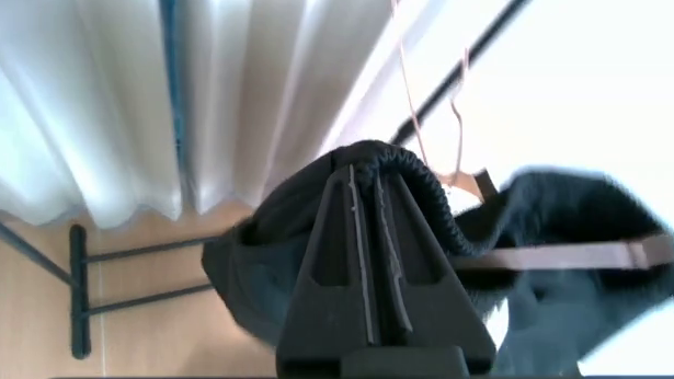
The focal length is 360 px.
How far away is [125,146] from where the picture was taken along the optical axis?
85.2cm

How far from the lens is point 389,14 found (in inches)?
26.38

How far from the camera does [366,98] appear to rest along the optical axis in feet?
2.919

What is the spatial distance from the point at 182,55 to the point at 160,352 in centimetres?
89.5

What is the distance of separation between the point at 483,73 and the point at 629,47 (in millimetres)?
276

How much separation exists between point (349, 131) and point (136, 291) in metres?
0.834

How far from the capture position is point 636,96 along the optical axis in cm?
81.9

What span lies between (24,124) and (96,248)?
1.833ft

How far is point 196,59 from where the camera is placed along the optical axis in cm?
65.6

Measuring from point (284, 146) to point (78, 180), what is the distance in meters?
0.520

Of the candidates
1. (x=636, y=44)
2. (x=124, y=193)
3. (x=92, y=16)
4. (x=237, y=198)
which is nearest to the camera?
(x=92, y=16)

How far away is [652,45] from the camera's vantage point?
0.716 meters

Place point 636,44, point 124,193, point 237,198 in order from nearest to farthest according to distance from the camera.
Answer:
point 636,44
point 124,193
point 237,198

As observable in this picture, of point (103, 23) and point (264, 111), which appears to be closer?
point (103, 23)

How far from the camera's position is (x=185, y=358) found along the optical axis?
1.091 m

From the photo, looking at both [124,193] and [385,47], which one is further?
[124,193]

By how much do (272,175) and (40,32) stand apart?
27.83 inches

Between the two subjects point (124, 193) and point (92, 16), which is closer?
point (92, 16)

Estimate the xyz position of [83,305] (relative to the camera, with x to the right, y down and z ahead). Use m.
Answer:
(-0.754, 0.345, 1.050)

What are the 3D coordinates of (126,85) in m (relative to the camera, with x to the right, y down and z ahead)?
(-0.403, -0.199, 0.681)

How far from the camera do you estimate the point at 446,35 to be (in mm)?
724

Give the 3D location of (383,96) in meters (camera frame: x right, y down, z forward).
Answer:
(0.116, -0.232, 0.892)

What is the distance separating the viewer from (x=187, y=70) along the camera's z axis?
0.682 m
